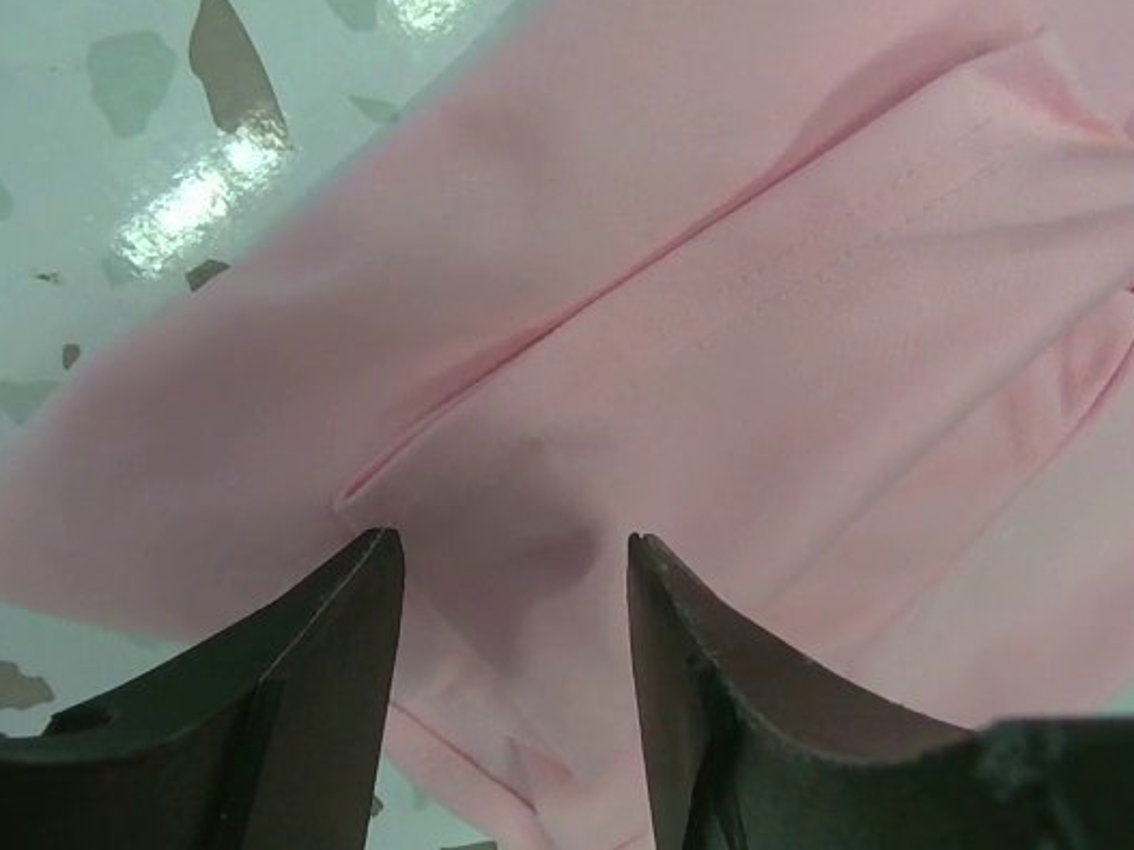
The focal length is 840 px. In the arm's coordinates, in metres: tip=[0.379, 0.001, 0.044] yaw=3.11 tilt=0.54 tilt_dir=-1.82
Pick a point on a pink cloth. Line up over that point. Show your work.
Pink cloth: at (790, 246)
Where the gripper would land: (503, 504)
Gap right in the image ≈ 0.055 m
Gap up in the image ≈ 0.050 m
Image right, in the arm's axes = (cos(yaw), sin(yaw)) = (cos(3.11), sin(3.11)) = (-1.000, 0.032)
Image up, in the arm's axes = (-sin(yaw), cos(yaw)) = (-0.032, -1.000)
Move = gap right × image right + gap up × image up = 0.055 × (-1.000, 0.032) + 0.050 × (-0.032, -1.000) = (-0.057, -0.048) m
New position = tip + move = (0.379, 0.001) + (-0.057, -0.048) = (0.322, -0.047) m
Length of the move = √((-0.057)² + (-0.048)²) = 0.075 m
Lined up already (within 0.02 m)? 0.075 ≥ 0.02, so no
